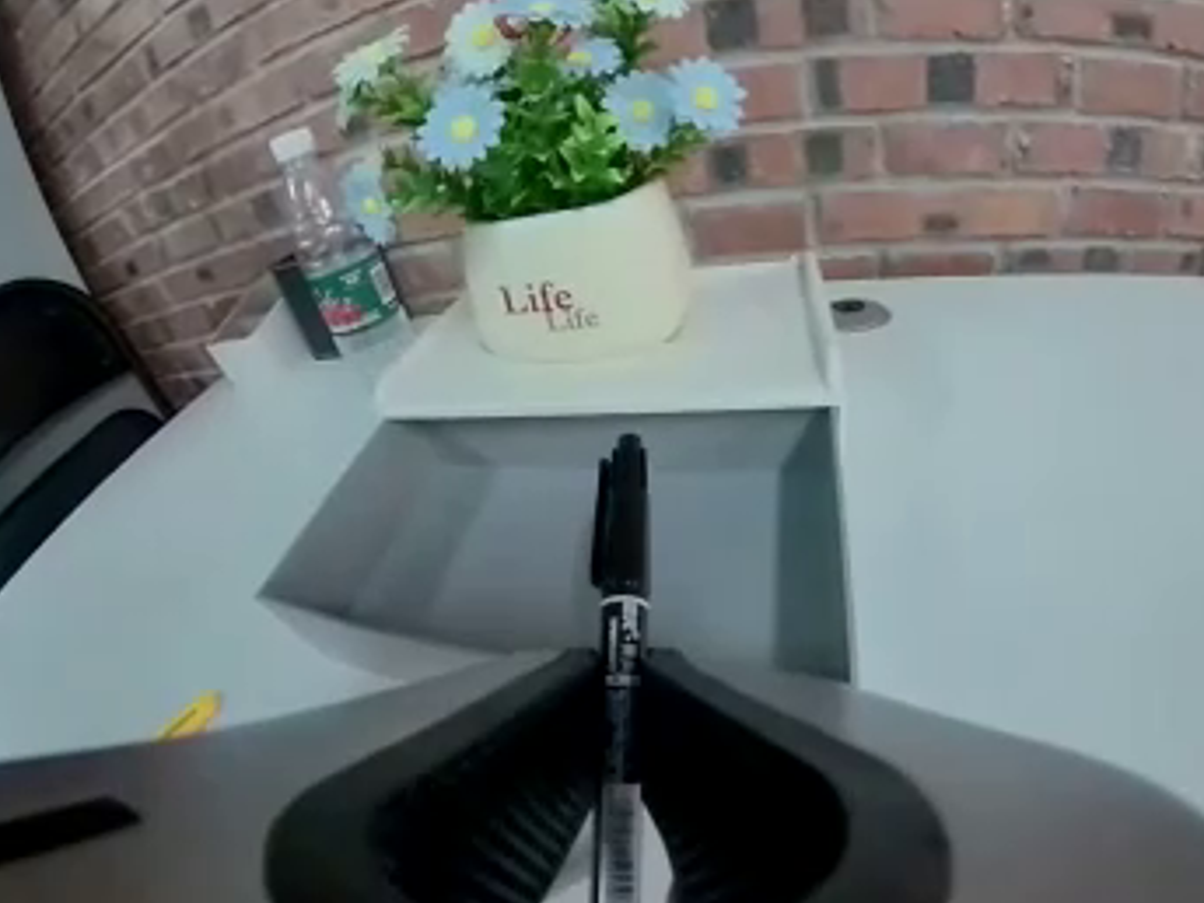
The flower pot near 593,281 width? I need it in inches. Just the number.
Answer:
2.8
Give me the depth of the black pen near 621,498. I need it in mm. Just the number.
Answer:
143
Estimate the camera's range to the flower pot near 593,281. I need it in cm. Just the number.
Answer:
24.7
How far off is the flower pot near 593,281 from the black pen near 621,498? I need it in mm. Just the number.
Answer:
134
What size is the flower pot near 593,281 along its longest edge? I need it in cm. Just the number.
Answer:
11.6
